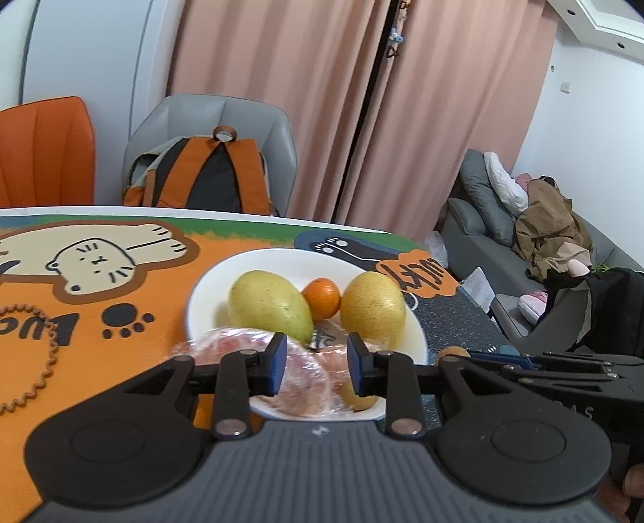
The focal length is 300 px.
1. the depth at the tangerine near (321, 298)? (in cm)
Depth: 26.7 cm.
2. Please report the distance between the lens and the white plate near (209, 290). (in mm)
Its depth is about 243 mm.
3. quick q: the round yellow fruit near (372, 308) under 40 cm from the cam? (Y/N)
Y.
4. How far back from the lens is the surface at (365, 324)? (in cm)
Estimated at 24.0 cm.
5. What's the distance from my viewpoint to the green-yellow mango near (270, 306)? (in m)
About 0.212 m.
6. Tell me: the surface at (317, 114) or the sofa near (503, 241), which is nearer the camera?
The surface at (317, 114) is closer.
